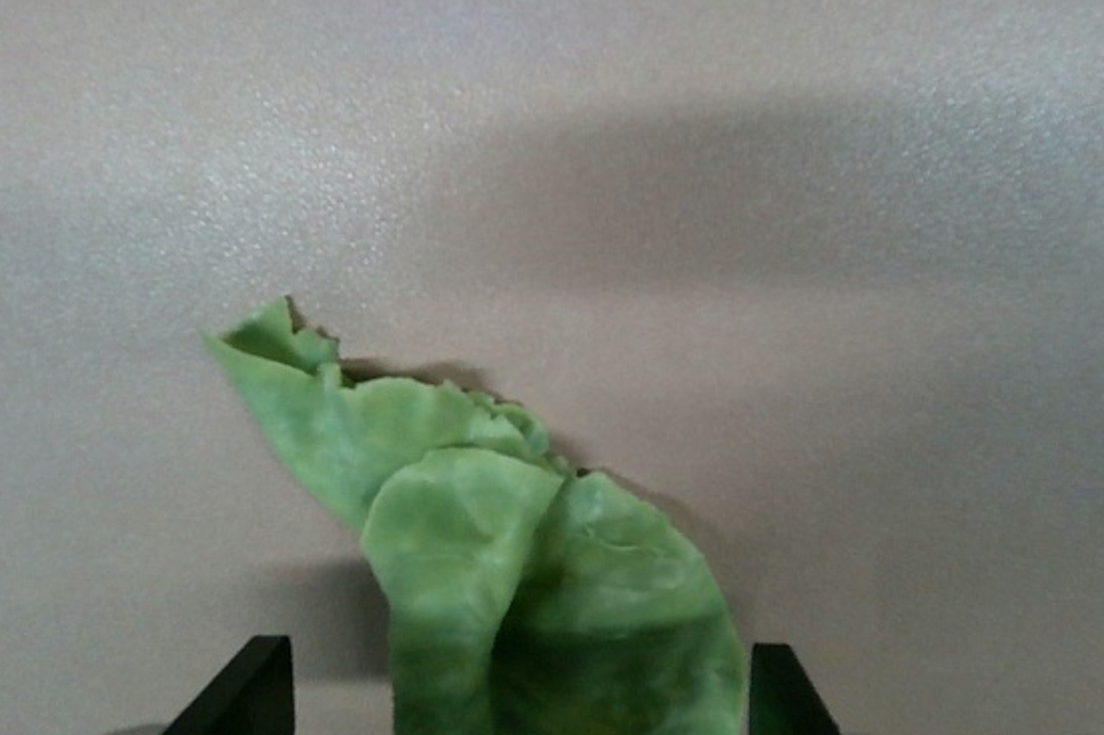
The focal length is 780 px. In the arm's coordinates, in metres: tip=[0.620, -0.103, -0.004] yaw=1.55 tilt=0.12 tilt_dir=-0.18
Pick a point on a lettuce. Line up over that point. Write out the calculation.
Lettuce: pixel (525, 659)
Going straight down, the gripper lands at: (522, 680)
Offset right in the image ~ 0.003 m
Offset up in the image ~ 0.011 m
Image right, in the arm's axes = (cos(yaw), sin(yaw)) = (cos(1.55), sin(1.55)) = (0.021, 1.000)
Image up, in the arm's axes = (-sin(yaw), cos(yaw)) = (-1.000, 0.021)
Move = offset right * image right + offset up * image up = 0.003 * (0.021, 1.000) + 0.011 * (-1.000, 0.021) = (-0.011, 0.003) m
Goal = tip + move = (0.620, -0.103) + (-0.011, 0.003) = (0.609, -0.100) m
Distance to move = sqrt((-0.011)**2 + 0.003**2) = 0.011 m
Already lined up (within 0.02 m)? 0.011 < 0.02, so yes
